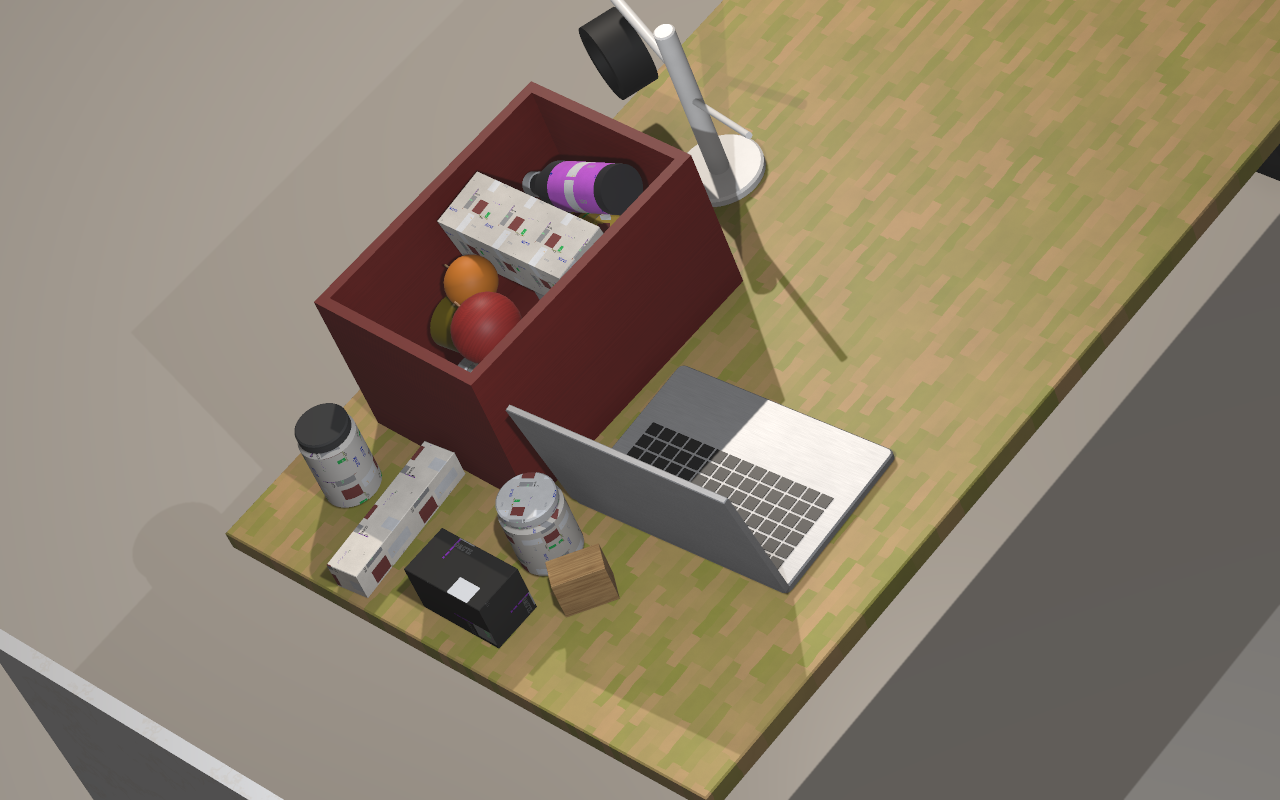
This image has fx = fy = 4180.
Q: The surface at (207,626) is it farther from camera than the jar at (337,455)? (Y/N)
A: Y
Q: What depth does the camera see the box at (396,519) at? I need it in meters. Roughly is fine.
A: 4.7
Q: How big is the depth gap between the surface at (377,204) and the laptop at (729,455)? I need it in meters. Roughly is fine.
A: 1.6
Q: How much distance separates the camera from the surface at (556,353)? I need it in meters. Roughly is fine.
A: 4.7
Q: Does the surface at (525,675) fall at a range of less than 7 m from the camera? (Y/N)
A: Y
